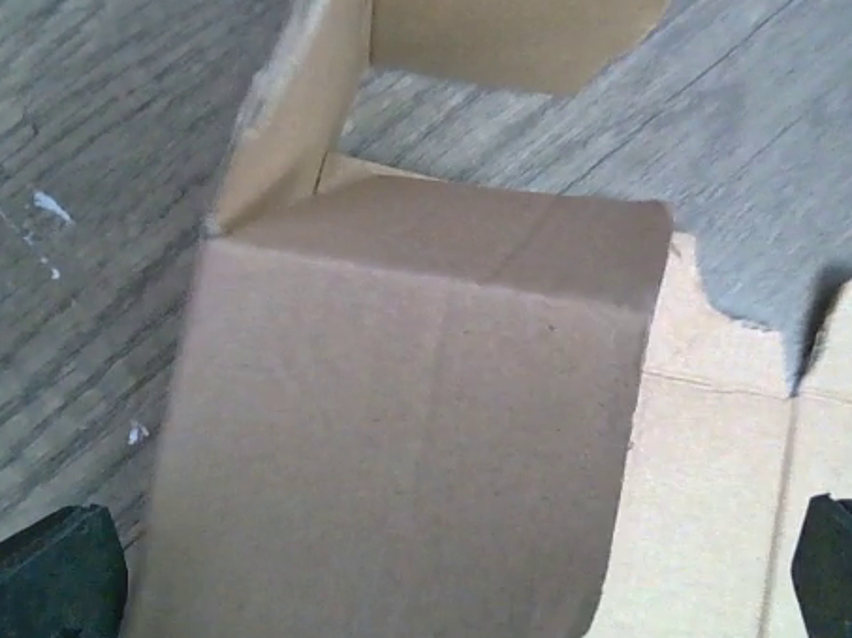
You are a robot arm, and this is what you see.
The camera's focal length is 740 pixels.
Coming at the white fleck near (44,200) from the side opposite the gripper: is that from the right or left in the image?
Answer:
Left.
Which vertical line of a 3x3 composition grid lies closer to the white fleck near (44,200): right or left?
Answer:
Left.
